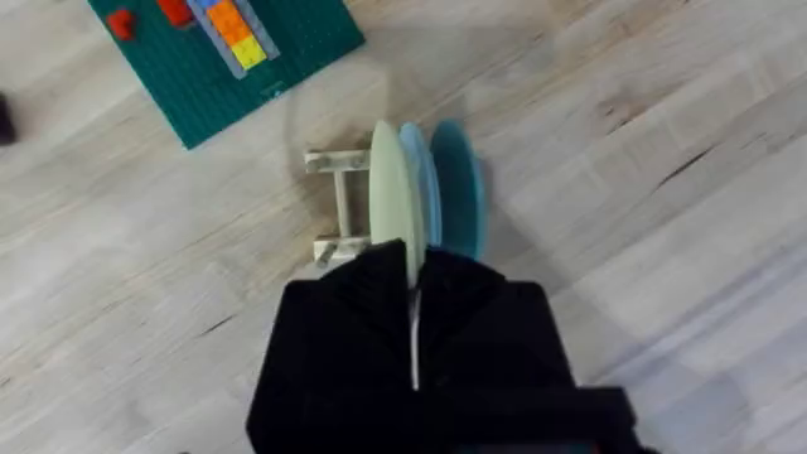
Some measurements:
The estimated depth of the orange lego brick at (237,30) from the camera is 28.1 centimetres.
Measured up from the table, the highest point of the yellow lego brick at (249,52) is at 7.1 centimetres.
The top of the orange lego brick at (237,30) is 7.1 centimetres above the table.
